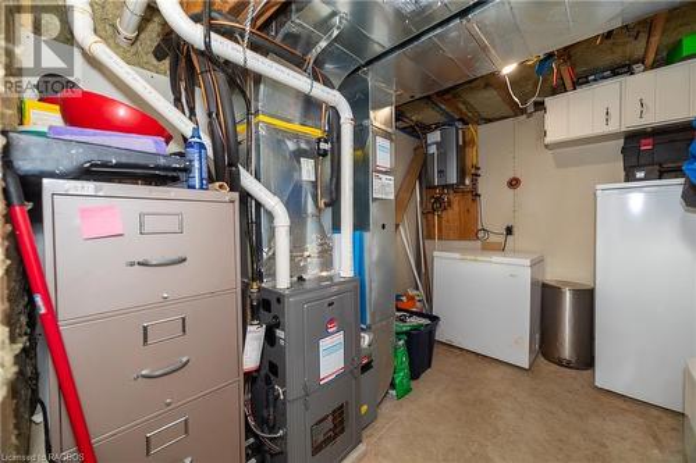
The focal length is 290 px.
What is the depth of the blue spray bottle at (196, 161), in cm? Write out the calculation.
Edge pixels: (195, 126), (197, 189)
Physical span ≈ 25.0 cm
Span in pixels = √((197 − 195)² + (189 − 126)²) = 63 px
Depth = focal length × physical span / span in pixels = 290 × 25.0 / 63 = 115.1 cm
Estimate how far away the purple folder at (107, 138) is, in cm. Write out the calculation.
Edge pixels: (47, 129), (167, 146)
Physical span ≈ 39.5 cm
Span in pixels = √((167 − 47)² + (146 − 129)²) = 121 px
Depth = focal length × physical span / span in pixels = 290 × 39.5 / 121 = 94.7 cm
